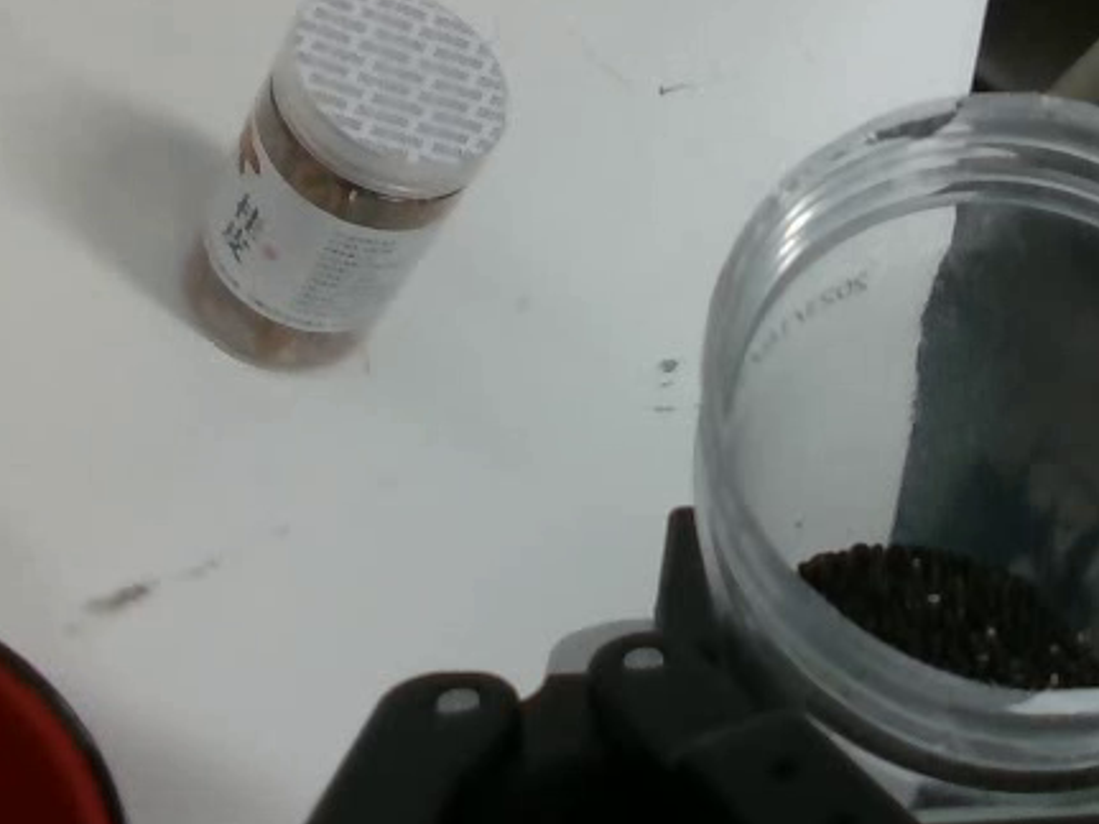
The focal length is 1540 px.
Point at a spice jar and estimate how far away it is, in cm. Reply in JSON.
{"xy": [378, 113], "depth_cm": 41.8}
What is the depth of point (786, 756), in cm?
11.7
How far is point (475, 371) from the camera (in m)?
0.539
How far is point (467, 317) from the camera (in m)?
0.549
